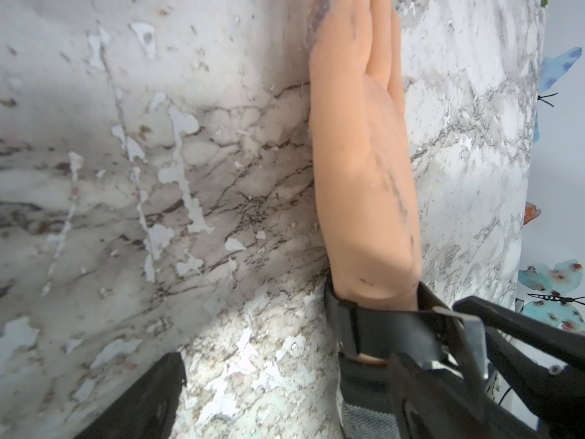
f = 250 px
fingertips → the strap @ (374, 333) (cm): 4.6
